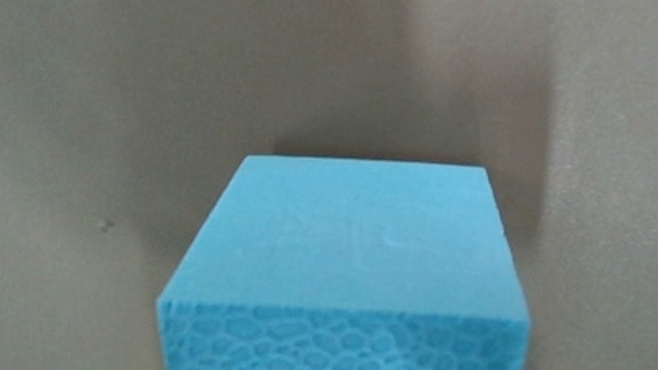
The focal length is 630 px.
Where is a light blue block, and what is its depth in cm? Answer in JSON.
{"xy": [345, 320], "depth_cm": 9.8}
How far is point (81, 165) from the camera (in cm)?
16.1
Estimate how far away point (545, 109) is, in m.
0.151
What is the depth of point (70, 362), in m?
0.182
